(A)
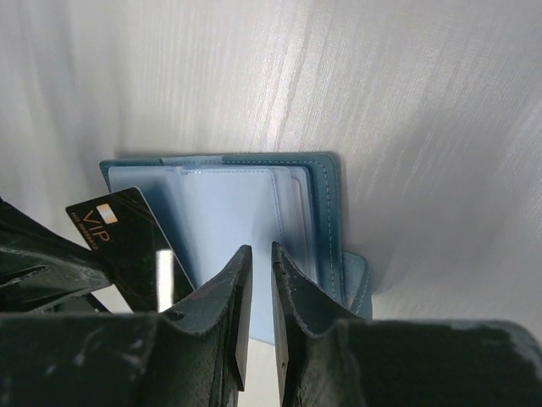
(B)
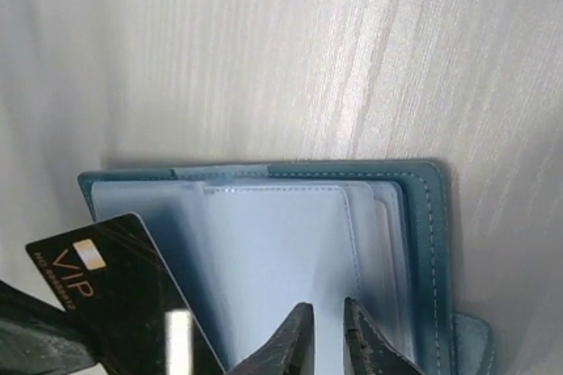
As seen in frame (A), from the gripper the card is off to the left.
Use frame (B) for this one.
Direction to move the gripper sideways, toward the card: left.
